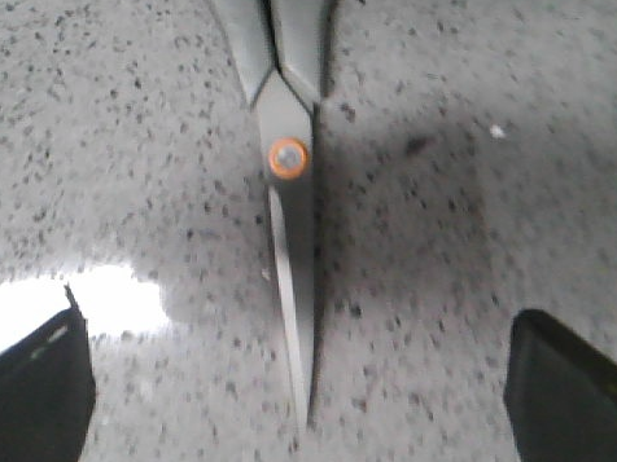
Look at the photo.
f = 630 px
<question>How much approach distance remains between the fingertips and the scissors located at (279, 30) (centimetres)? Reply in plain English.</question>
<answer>To be level with the scissors located at (279, 30), the gripper must still advance 8.4 centimetres.</answer>
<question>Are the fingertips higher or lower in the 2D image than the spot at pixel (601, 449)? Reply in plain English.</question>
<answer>The fingertips are higher in the 2D image.</answer>
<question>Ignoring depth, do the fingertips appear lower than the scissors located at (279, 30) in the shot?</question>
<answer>Yes.</answer>
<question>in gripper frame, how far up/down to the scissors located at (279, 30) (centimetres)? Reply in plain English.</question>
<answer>The gripper's vertical error to the scissors located at (279, 30), expressed in its own frame, is 4.8 centimetres up.</answer>
